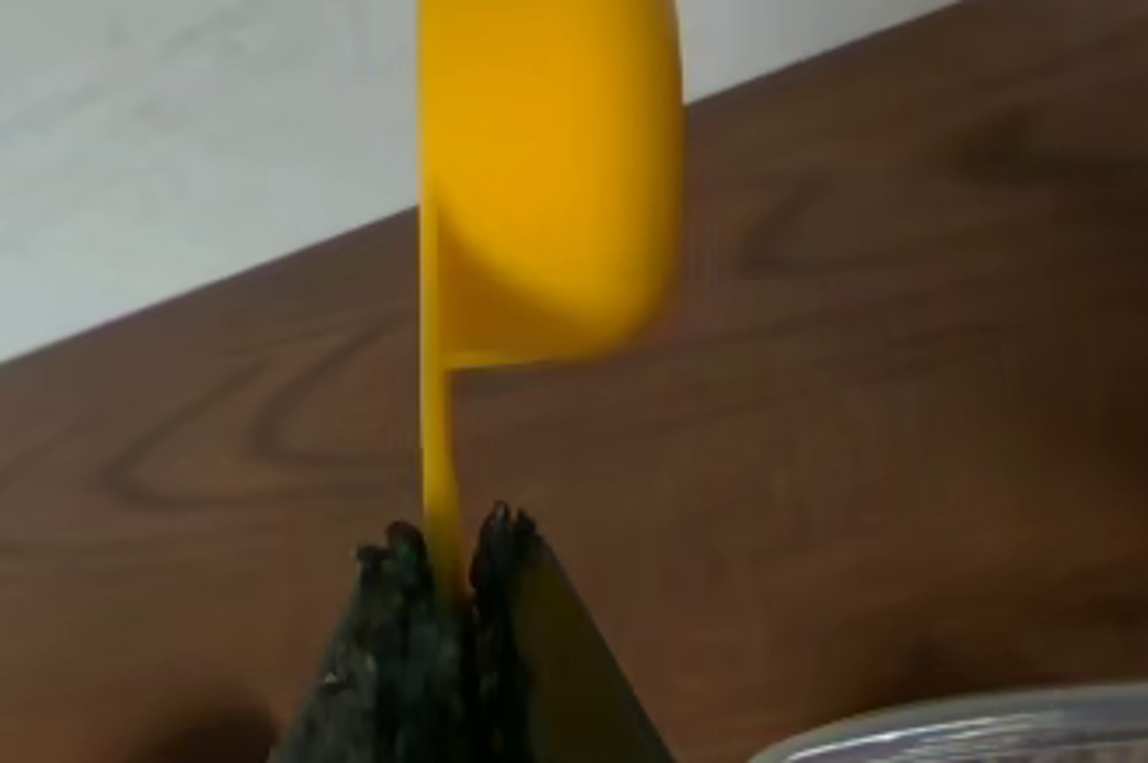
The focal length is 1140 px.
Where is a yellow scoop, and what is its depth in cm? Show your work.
Pixel: (551, 22)
Edge pixels: (421, 234), (677, 234)
Size in the image = 677 - 421 = 256 px
Physical size ≈ 2.5 cm
Depth = focal length * physical size / size in the image = 1140 * 2.5 / 256 = 11.1 cm
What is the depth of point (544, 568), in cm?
8.7
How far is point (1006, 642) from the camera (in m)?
0.325
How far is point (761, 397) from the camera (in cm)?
41.1
